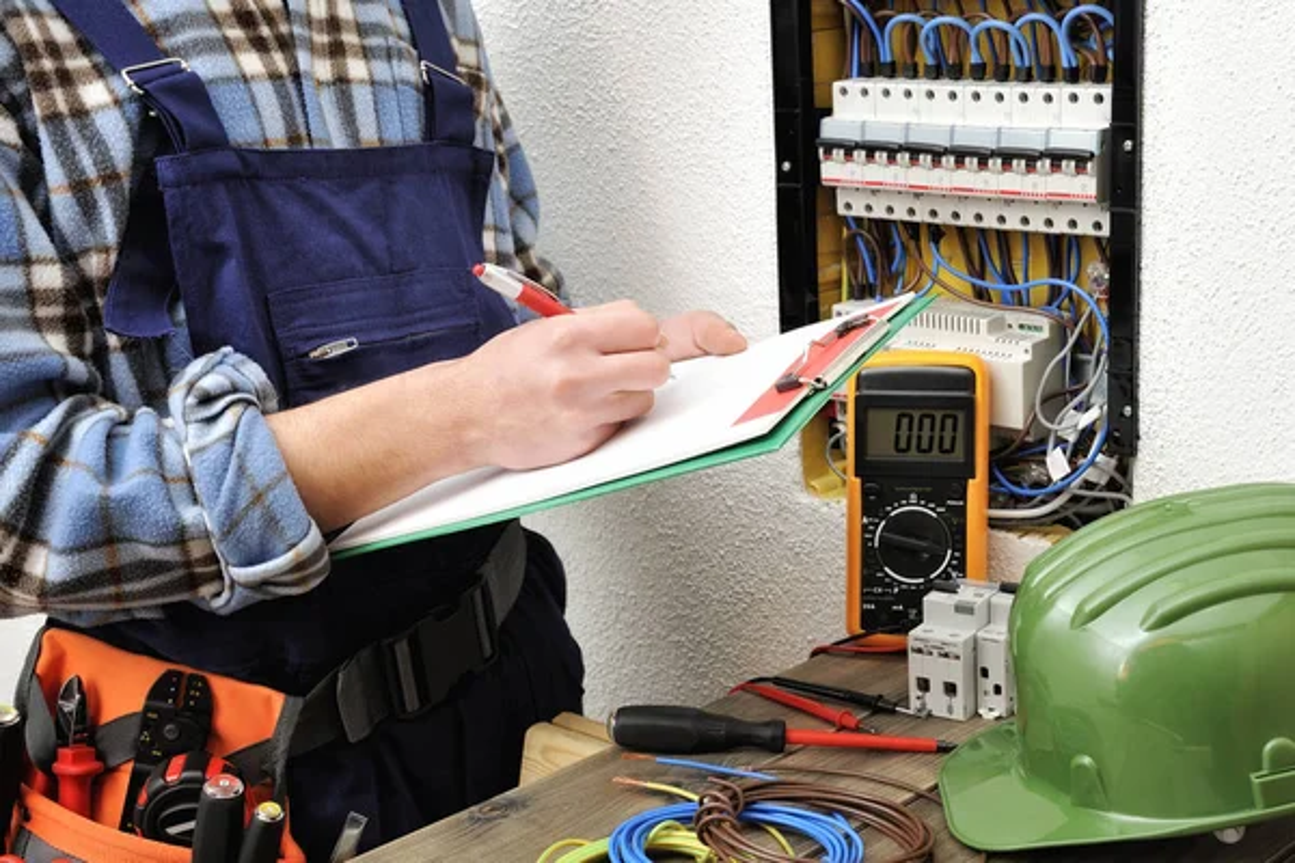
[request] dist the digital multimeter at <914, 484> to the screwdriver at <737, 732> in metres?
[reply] 0.26 m
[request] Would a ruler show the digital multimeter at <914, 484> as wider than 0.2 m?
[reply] No
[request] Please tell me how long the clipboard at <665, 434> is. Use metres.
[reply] 0.34 m
